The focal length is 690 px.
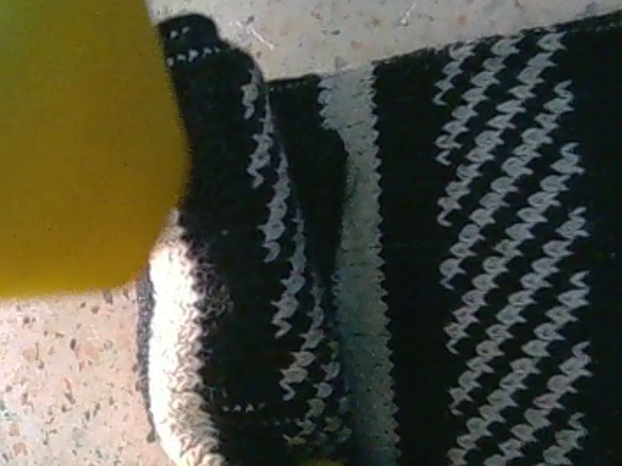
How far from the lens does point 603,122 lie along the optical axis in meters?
0.082

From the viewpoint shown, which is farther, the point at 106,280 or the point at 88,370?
the point at 88,370

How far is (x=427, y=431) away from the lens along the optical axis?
3.35 inches

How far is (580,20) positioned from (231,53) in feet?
0.145

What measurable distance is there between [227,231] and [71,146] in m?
0.031

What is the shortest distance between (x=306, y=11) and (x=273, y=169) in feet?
0.161

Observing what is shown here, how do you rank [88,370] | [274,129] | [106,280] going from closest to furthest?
[106,280]
[274,129]
[88,370]

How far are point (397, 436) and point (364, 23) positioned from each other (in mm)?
64

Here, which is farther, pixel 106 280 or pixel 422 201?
pixel 422 201

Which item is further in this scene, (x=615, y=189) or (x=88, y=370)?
(x=88, y=370)

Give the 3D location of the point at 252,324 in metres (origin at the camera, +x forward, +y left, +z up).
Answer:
(0.077, 0.007, -0.010)

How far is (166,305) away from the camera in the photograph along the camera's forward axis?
8.0 cm

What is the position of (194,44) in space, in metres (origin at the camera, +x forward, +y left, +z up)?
(0.079, 0.014, 0.022)

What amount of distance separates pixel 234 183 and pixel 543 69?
0.136ft

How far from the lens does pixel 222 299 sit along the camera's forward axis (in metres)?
0.077

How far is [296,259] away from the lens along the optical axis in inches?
3.13

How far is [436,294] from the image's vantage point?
87 millimetres

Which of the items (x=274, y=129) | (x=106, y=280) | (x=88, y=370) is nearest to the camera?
(x=106, y=280)

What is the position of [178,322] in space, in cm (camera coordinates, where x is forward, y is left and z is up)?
(7.9, 1.5, -1.0)

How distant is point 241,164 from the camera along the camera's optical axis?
76 millimetres

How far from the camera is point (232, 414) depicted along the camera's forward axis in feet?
0.253

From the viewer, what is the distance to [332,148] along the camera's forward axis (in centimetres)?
9.8

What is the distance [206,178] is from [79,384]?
80mm
